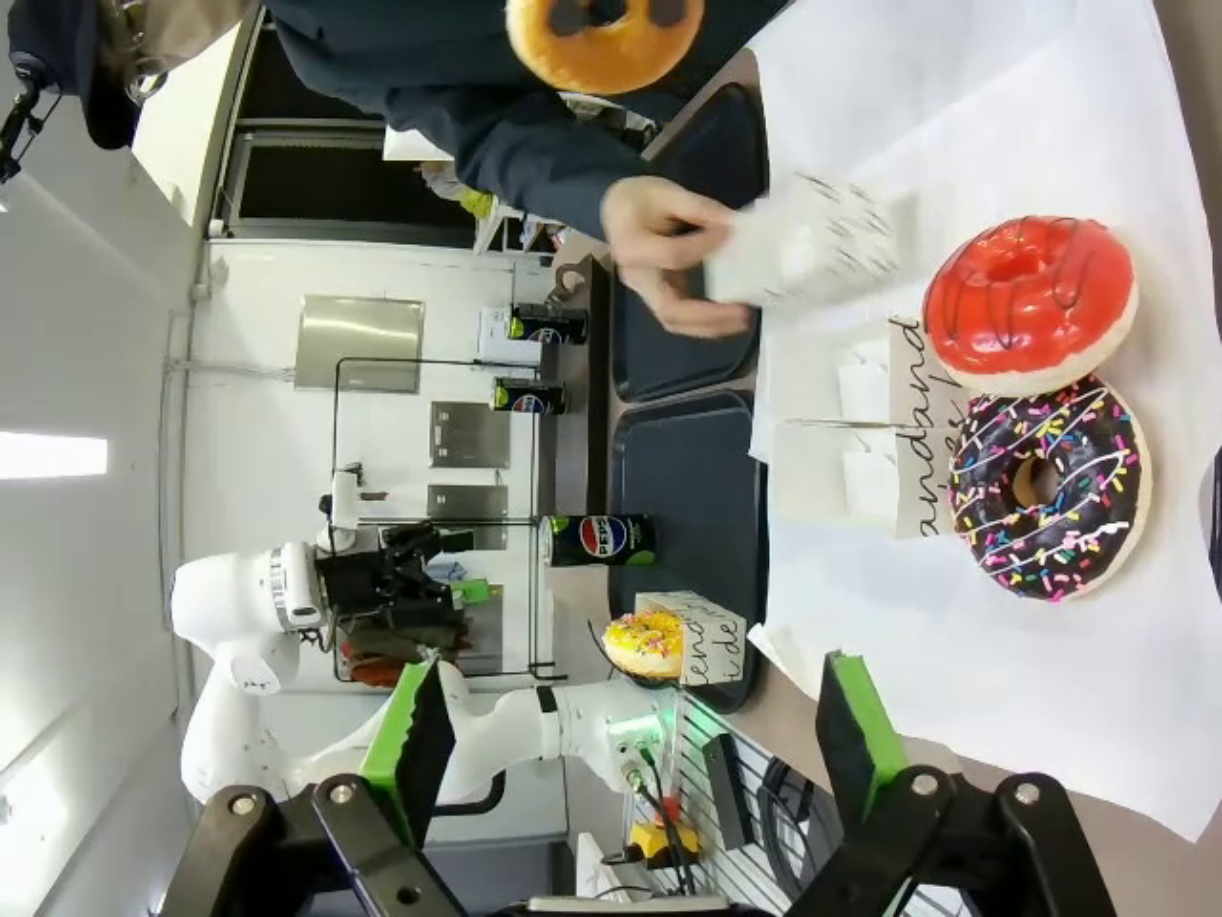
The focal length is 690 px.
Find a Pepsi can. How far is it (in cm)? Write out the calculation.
Location: (569, 539)
Opposite edges: (541, 541), (655, 539)
Span in pixels = sqrt((655 - 541)^2 + (541 - 539)^2) = 114 px
Real span ≈ 11.8 cm
Depth = focal length * real span / span in pixels = 690 * 11.8 / 114 = 71.4 cm
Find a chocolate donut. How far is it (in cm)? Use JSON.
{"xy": [1051, 549], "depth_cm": 22.1}
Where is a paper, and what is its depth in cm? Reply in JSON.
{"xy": [978, 113], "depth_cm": 27.3}
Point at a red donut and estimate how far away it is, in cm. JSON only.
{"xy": [1033, 304], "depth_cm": 20.0}
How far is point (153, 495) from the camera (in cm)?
296.4
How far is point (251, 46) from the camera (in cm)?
301.9
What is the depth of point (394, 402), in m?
3.606
